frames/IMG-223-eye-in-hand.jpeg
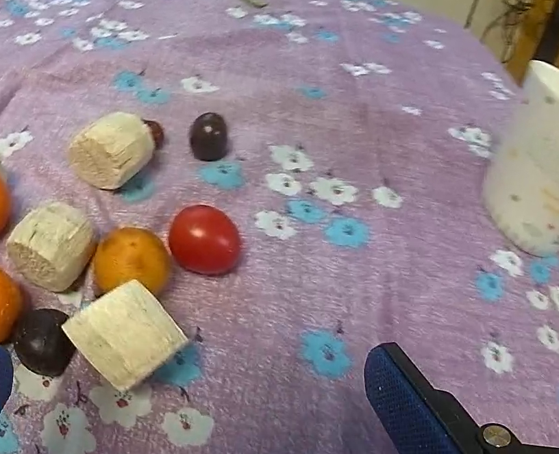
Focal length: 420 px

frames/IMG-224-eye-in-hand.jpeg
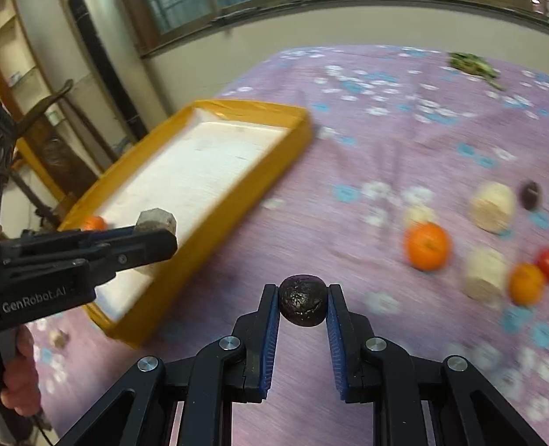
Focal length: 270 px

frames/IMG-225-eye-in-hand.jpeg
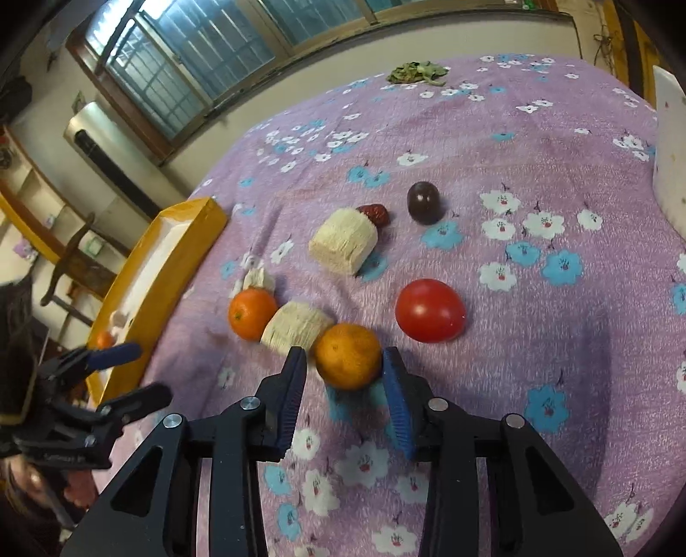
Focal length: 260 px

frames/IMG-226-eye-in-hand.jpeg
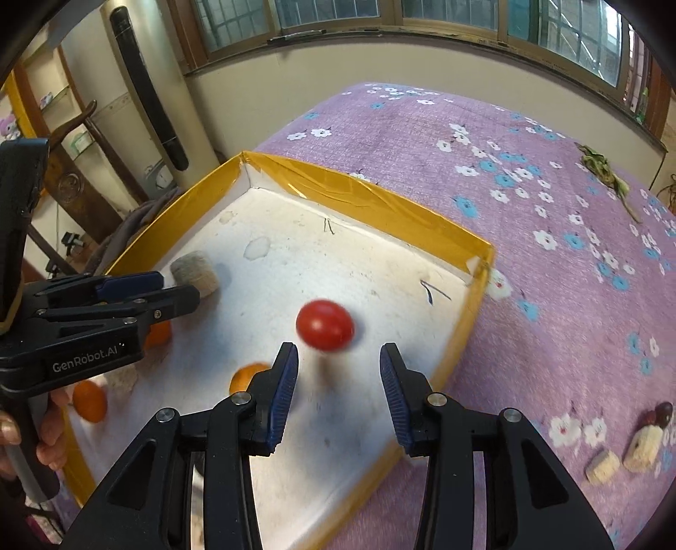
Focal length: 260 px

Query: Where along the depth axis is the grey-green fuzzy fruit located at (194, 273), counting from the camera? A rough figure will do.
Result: 0.16 m
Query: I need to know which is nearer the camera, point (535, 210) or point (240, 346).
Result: point (240, 346)
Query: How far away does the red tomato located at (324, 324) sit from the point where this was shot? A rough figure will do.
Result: 0.13 m
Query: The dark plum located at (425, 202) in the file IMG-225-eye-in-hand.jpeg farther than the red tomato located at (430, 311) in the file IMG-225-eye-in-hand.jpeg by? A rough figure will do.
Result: 0.04 m
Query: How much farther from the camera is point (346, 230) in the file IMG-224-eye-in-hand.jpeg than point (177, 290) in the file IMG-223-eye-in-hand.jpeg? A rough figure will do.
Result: 0.04 m
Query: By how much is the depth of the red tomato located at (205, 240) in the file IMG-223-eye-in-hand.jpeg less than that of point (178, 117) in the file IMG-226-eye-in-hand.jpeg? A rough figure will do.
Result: 0.99 m
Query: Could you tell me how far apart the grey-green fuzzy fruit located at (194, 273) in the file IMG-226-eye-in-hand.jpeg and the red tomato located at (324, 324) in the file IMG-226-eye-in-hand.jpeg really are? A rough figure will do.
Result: 0.10 m
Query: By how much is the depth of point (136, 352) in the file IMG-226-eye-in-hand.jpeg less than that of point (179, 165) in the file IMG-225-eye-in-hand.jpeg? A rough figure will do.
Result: 1.50 m
